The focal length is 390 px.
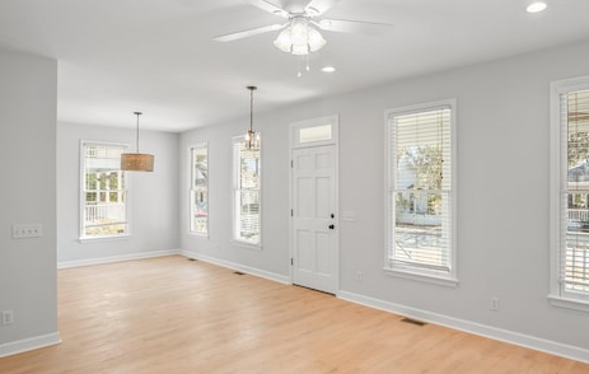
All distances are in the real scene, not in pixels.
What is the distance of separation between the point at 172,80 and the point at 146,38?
52.6 inches

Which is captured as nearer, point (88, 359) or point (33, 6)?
point (33, 6)

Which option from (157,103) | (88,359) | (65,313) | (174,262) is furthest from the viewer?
(174,262)

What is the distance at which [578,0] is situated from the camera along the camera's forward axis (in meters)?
2.50

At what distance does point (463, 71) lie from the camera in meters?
3.93

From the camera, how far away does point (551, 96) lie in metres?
3.29

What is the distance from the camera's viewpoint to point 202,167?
8.47 metres

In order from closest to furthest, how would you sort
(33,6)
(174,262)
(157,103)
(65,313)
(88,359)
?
(33,6), (88,359), (65,313), (157,103), (174,262)

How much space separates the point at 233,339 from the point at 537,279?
9.74 ft

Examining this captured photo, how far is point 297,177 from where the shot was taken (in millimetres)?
6022

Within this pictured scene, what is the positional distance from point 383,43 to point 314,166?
2539 millimetres

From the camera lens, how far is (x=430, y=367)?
123 inches

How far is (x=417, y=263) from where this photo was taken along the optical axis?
4352mm

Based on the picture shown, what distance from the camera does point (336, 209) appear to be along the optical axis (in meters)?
5.33

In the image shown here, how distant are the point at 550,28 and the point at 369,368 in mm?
3140

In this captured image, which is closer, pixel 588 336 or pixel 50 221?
pixel 588 336

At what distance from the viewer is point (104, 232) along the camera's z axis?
8180mm

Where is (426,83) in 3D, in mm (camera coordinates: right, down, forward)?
(1499, -1168, 4249)

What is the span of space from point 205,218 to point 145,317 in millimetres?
3857

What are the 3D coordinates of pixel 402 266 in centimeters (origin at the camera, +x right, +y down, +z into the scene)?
(130, 95, 450)

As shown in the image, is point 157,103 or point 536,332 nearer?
point 536,332

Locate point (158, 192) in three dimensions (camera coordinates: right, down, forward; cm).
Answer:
(-293, 13, 880)

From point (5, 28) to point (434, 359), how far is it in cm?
445
